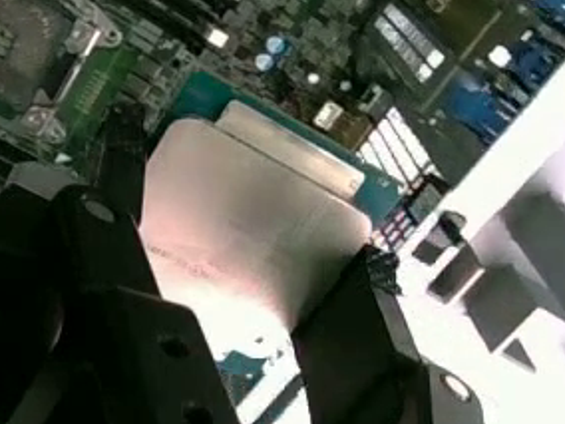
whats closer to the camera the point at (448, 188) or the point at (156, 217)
the point at (156, 217)
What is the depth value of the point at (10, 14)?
about 35.1 centimeters
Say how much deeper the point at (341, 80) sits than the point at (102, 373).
about 30.3 centimeters
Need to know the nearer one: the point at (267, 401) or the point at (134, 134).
the point at (134, 134)
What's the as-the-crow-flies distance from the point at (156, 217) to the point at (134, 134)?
about 1.5 centimeters
